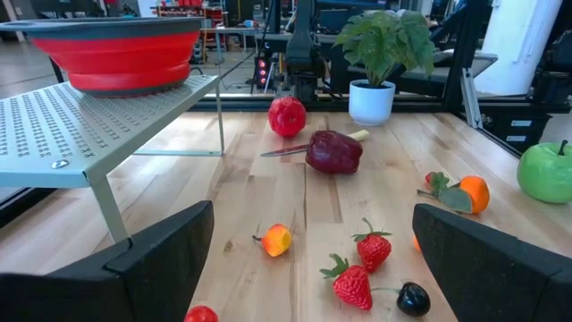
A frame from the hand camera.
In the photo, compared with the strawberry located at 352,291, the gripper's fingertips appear higher.
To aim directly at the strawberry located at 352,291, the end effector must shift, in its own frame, down.
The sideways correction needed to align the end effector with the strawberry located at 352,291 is 42 millimeters right.
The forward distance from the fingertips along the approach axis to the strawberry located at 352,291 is 90 millimeters.
